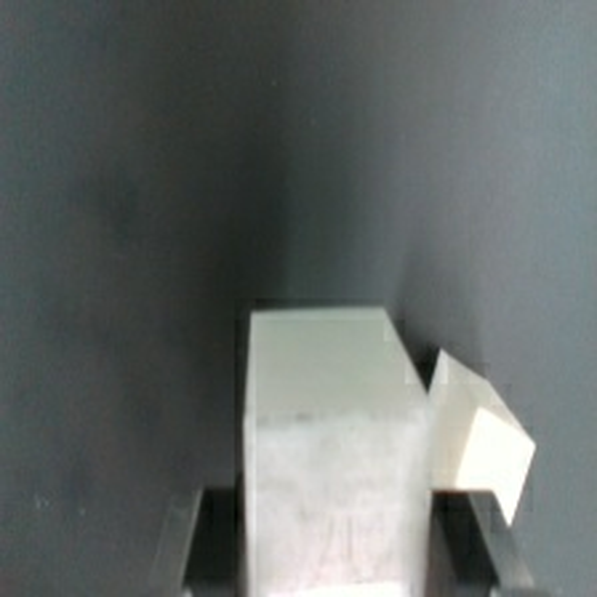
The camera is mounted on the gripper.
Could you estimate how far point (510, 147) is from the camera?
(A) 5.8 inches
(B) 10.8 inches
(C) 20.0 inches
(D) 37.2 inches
A
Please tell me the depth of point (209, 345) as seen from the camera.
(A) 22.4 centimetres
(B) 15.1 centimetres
B
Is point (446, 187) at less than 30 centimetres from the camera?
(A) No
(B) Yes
B
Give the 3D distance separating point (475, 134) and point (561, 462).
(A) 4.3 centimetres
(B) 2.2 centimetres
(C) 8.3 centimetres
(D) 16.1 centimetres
C
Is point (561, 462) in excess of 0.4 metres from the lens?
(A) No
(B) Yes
A
